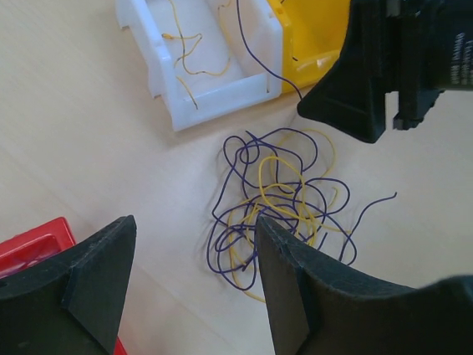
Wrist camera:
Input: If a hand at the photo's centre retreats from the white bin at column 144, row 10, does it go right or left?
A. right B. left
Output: A
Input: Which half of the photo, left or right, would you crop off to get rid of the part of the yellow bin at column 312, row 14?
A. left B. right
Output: B
